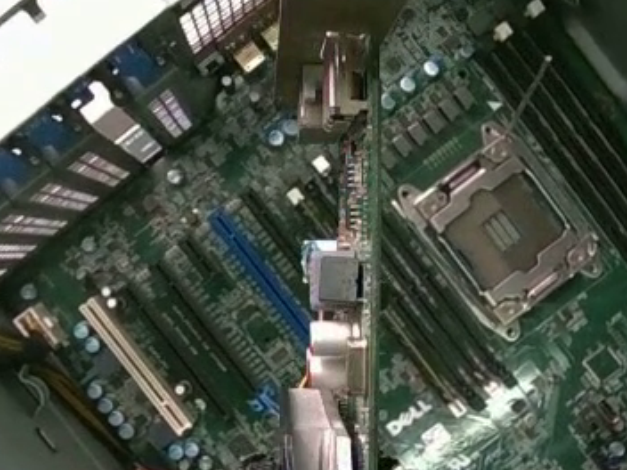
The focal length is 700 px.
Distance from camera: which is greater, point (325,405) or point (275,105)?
Point (275,105).
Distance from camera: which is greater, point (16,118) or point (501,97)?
Point (501,97).
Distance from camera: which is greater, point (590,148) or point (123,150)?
Point (590,148).
